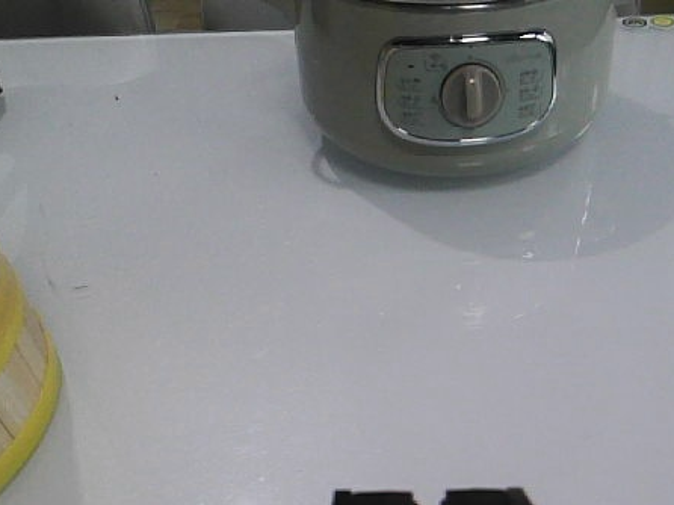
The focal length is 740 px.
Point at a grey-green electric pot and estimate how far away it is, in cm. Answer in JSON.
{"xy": [423, 86], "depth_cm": 49.3}
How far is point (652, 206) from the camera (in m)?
0.548
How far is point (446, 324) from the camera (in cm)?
46.4
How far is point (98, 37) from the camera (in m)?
0.839
